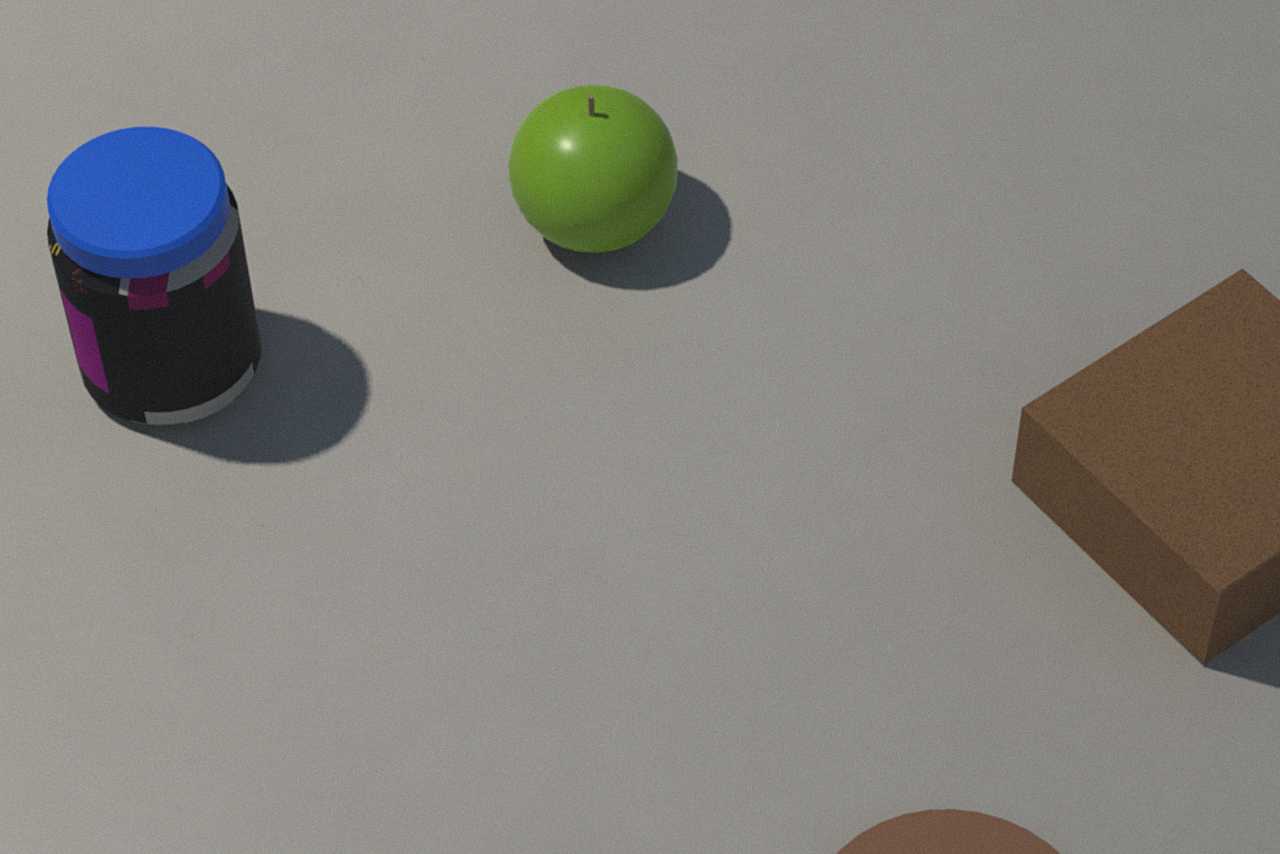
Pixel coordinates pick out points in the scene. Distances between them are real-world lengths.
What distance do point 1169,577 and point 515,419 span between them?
0.261 metres

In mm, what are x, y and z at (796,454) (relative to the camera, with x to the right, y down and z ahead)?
(60, 11, 1176)

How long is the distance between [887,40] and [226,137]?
0.285 m

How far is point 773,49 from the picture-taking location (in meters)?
1.311

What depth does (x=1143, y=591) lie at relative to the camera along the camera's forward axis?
3.685ft

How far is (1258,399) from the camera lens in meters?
1.131

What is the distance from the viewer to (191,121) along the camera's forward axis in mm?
1288

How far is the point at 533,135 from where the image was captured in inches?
47.48

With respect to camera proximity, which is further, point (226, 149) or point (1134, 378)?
point (226, 149)

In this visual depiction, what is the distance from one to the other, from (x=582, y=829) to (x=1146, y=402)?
0.861ft

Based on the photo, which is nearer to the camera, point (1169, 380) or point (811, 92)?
point (1169, 380)

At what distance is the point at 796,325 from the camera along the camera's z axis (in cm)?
121.6

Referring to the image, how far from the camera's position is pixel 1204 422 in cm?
112.4

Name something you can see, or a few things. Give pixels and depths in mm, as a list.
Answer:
- jar (153, 275): 1117 mm

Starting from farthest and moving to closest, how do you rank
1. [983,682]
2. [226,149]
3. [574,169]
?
[226,149], [574,169], [983,682]

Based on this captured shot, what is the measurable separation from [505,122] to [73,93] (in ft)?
0.608

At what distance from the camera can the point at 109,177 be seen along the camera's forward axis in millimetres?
1130

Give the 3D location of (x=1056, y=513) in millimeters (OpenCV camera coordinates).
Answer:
(157, 33, 1149)
